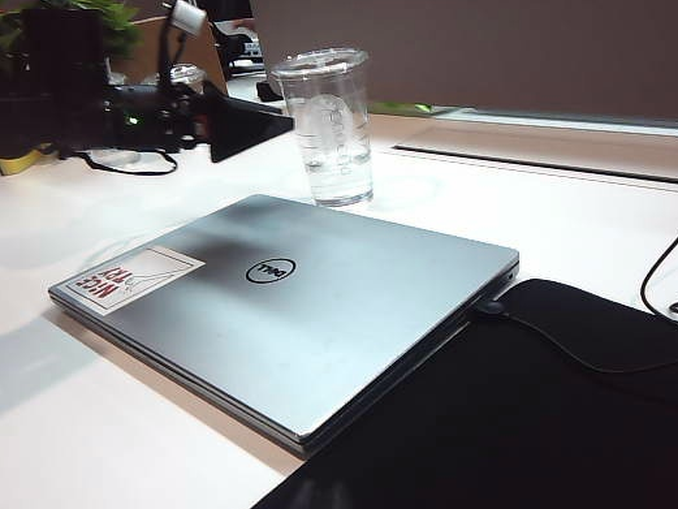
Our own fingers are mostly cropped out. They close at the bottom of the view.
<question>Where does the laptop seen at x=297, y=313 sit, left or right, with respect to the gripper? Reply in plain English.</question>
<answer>From what I can see, left.</answer>
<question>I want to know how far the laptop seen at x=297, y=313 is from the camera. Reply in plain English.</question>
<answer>Approximately 41.4 cm.</answer>
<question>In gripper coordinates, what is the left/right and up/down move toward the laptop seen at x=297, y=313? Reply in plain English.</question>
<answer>Shift 5.6 cm to the left and 15.6 cm down.</answer>
